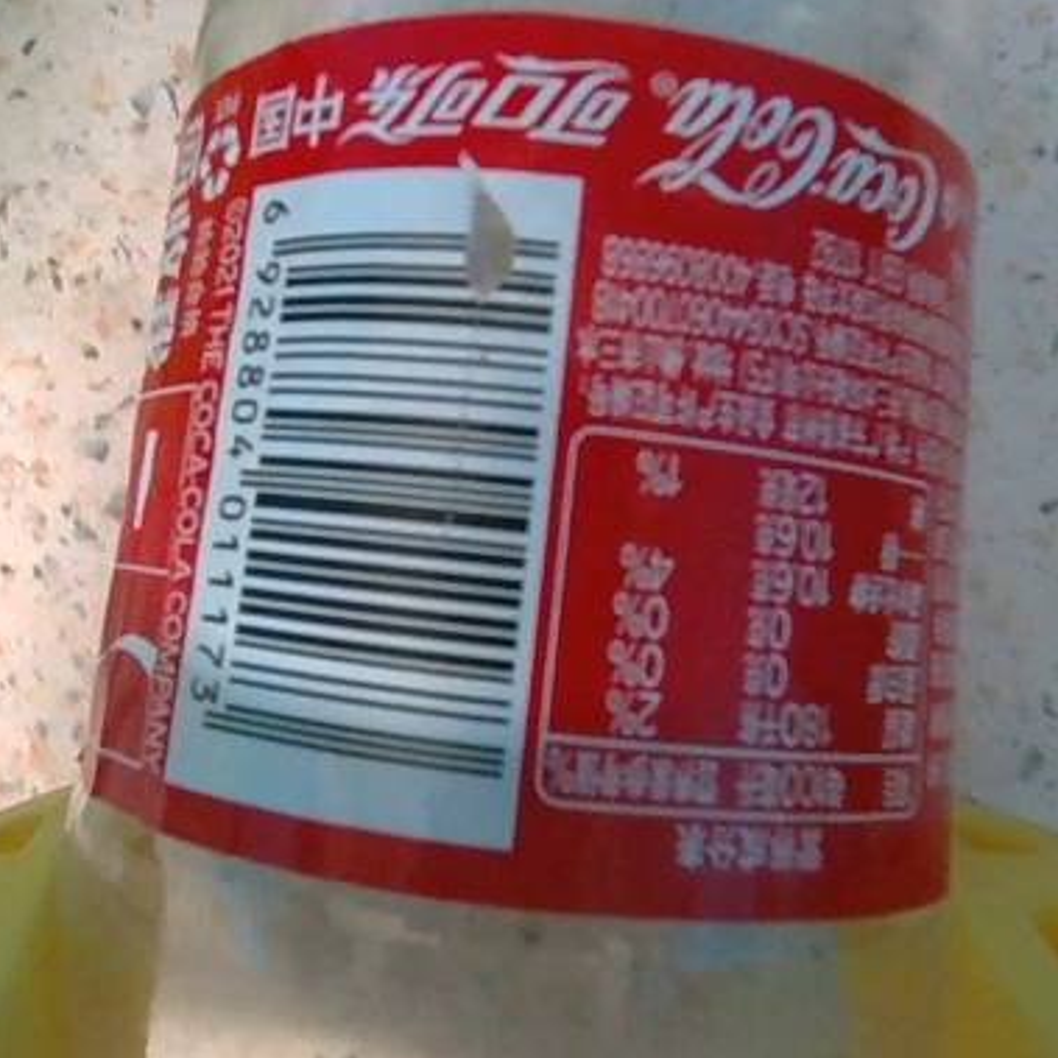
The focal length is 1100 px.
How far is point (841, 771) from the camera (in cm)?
6.4
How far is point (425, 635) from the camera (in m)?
0.060
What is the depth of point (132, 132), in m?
0.130
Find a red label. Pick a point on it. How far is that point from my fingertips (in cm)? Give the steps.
Where the fingertips would meet: at (500, 852), depth: about 9.3 cm
Red label: at (540, 568), depth: about 6.0 cm
Ahead = object depth - fingertip depth = 6.0 - 9.3 = -3.3 cm
Right of the fingertips: about 0.2 cm
Down from the fingertips: about -2.8 cm
Straight-line distance = sqrt(ahead^2 + right^2 + down^2) = sqrt((-3.3)^2 + 0.2^2 + (-2.8)^2) = 4.3 cm
